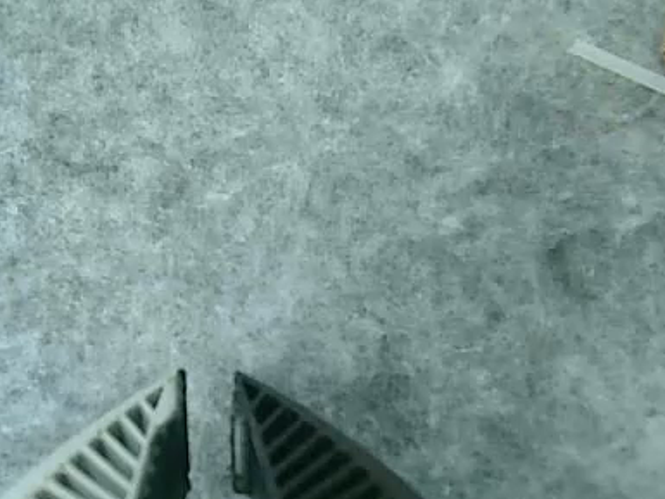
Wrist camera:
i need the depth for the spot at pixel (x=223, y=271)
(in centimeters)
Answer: Maybe 14.3 cm.
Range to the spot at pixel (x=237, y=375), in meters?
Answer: 0.130 m or so.
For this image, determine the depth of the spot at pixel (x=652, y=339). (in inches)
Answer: The spot at pixel (x=652, y=339) sits about 5.9 in away.
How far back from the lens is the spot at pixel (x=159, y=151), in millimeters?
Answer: Roughly 148 mm from the viewpoint.
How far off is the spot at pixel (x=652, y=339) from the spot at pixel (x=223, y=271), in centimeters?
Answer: The distance is about 8.1 cm.
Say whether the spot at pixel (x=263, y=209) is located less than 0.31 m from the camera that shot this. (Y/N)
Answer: Y
